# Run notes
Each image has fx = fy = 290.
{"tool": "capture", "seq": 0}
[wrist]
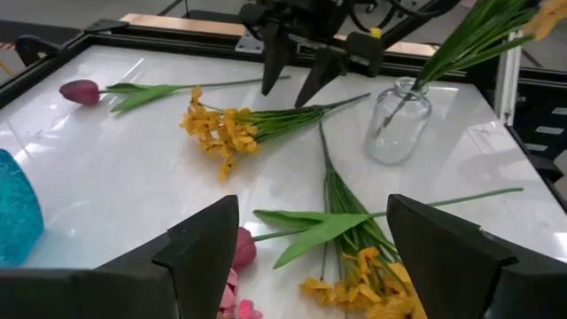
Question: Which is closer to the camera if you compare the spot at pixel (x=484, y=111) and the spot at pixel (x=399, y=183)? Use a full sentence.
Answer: Between the spot at pixel (x=484, y=111) and the spot at pixel (x=399, y=183), the one more in the foreground is the spot at pixel (x=399, y=183).

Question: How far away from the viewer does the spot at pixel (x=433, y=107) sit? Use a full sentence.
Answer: Along the camera's viewing axis, the spot at pixel (x=433, y=107) is 46.3 centimeters out.

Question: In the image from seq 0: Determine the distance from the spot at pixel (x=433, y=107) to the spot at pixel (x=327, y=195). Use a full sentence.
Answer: A string stretched from the spot at pixel (x=433, y=107) to the spot at pixel (x=327, y=195) would measure 27.1 centimeters.

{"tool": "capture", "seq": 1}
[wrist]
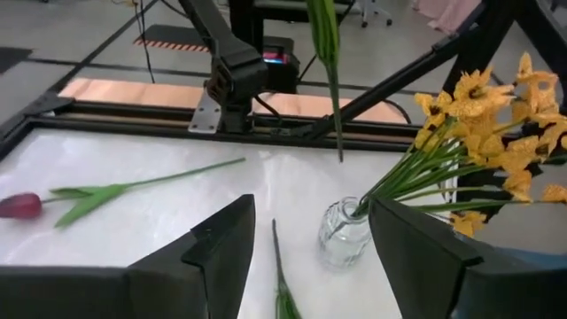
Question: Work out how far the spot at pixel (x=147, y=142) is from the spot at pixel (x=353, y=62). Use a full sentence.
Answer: The distance from the spot at pixel (x=147, y=142) to the spot at pixel (x=353, y=62) is 258.3 centimeters.

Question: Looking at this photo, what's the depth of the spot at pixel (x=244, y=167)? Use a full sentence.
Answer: The distance from the camera to the spot at pixel (x=244, y=167) is 49.2 centimeters.

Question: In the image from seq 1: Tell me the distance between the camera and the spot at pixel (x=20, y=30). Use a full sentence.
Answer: The spot at pixel (x=20, y=30) is at a depth of 277.5 centimeters.

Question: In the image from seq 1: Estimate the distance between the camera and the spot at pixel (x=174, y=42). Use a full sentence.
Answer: From the look of it, the spot at pixel (x=174, y=42) is 277.8 centimeters from the camera.

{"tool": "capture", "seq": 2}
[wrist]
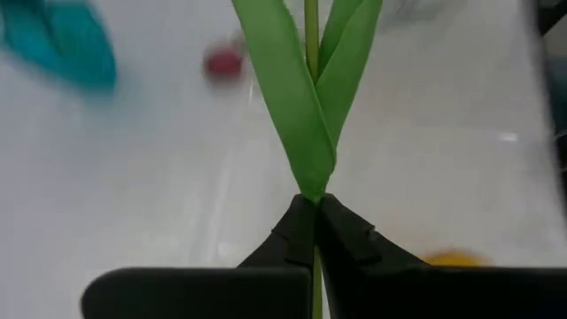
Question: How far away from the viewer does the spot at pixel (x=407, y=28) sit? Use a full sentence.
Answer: The spot at pixel (x=407, y=28) has a depth from the camera of 38.5 centimeters.

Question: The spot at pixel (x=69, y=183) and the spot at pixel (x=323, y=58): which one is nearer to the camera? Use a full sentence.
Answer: From the camera's viewpoint, the closer of the spot at pixel (x=69, y=183) and the spot at pixel (x=323, y=58) is the spot at pixel (x=323, y=58).

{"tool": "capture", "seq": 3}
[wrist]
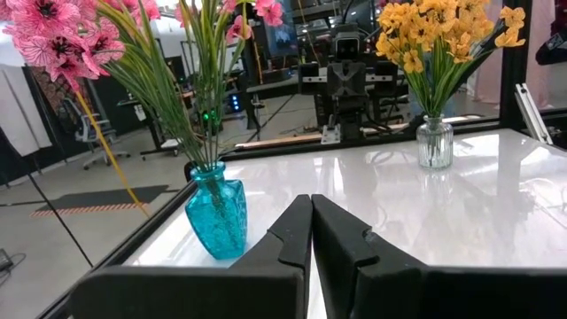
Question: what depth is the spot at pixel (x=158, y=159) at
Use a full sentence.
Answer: The spot at pixel (x=158, y=159) appears at a camera distance of 390.3 centimeters.

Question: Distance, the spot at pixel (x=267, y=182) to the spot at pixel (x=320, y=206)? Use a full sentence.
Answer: The straight-line distance between the spot at pixel (x=267, y=182) and the spot at pixel (x=320, y=206) is 52.0 centimeters.

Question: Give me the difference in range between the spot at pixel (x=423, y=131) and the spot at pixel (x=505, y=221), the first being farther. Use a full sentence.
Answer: The depth offset of the spot at pixel (x=423, y=131) relative to the spot at pixel (x=505, y=221) is 16.5 centimeters.

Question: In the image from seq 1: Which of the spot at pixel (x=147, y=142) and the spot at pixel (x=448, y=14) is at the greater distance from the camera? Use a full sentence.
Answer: Ranking the spot at pixel (x=147, y=142) and the spot at pixel (x=448, y=14) by depth, the farther comes out as the spot at pixel (x=448, y=14).

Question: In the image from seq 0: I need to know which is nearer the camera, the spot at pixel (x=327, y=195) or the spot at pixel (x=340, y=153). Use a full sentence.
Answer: Between the spot at pixel (x=327, y=195) and the spot at pixel (x=340, y=153), the lens is nearest to the spot at pixel (x=327, y=195).

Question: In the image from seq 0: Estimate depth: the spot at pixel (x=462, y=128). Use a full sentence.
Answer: Measured from the camera, the spot at pixel (x=462, y=128) is 42.7 centimeters away.

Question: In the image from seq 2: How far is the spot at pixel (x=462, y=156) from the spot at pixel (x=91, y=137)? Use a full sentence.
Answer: The actual distance between the spot at pixel (x=462, y=156) and the spot at pixel (x=91, y=137) is close to 42.4 centimeters.

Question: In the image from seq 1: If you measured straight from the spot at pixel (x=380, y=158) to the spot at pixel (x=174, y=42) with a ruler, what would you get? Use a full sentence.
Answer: The distance from the spot at pixel (x=380, y=158) to the spot at pixel (x=174, y=42) is 282.2 centimeters.

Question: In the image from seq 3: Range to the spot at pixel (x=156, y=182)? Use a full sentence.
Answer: Looking through the camera, the spot at pixel (x=156, y=182) is about 311.7 centimeters away.

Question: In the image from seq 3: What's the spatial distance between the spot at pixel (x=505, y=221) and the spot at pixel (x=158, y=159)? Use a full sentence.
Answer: The spot at pixel (x=505, y=221) and the spot at pixel (x=158, y=159) are 407.7 centimeters apart.

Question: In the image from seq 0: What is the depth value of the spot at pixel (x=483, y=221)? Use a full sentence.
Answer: From where the picture was taken, the spot at pixel (x=483, y=221) is about 31.2 centimeters away.

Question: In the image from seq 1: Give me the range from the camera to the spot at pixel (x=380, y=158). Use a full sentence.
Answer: The image puts the spot at pixel (x=380, y=158) at a depth of 53.4 centimeters.

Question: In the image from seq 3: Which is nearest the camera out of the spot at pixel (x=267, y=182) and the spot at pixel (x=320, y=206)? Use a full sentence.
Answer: For the spot at pixel (x=267, y=182) versus the spot at pixel (x=320, y=206), closer to the camera is the spot at pixel (x=320, y=206).

